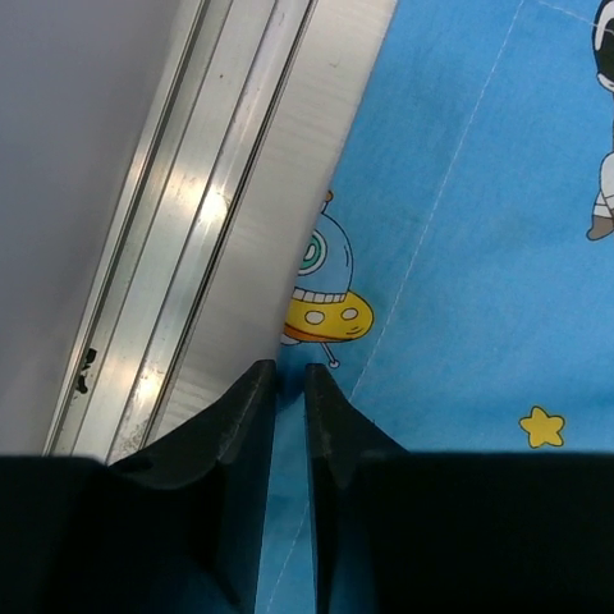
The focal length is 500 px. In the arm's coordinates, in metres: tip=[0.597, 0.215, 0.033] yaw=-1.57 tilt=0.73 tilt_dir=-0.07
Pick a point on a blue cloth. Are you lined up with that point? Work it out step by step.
Blue cloth: pixel (464, 182)
Going straight down, the gripper lands at: (290, 372)
Error right in the image ~ 0.049 m
Error up in the image ~ 0.055 m
Image right, in the arm's axes = (cos(yaw), sin(yaw)) = (cos(-1.57), sin(-1.57)) = (0.001, -1.000)
Image up, in the arm's axes = (-sin(yaw), cos(yaw)) = (1.000, 0.001)
Move = error right * image right + error up * image up = 0.049 * (0.001, -1.000) + 0.055 * (1.000, 0.001) = (0.055, -0.049) m
New position = tip + move = (0.597, 0.215) + (0.055, -0.049) = (0.652, 0.166) m
Length of the move = sqrt(0.055**2 + (-0.049)**2) = 0.074 m
Lined up (within 0.02 m)? 0.074 >= 0.02, so no
